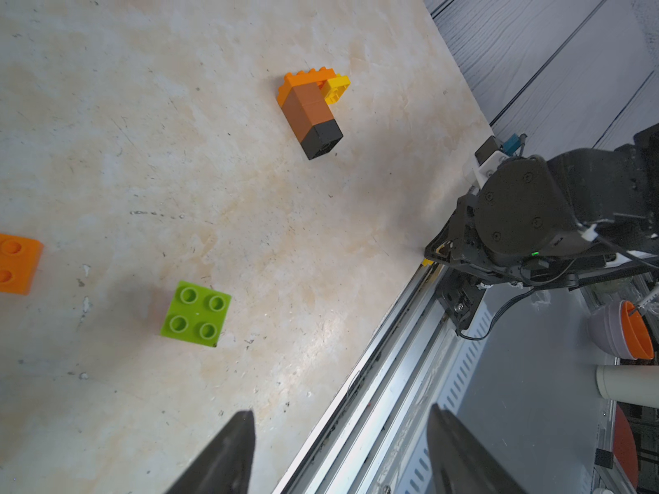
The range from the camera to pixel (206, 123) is 25 cm.
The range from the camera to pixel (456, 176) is 45 cm.
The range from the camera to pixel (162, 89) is 24 cm.
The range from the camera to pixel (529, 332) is 46 cm.
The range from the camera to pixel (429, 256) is 34 cm.
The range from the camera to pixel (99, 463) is 17 cm.
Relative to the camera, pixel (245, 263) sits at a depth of 24 cm.
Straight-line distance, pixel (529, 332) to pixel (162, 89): 59 cm.
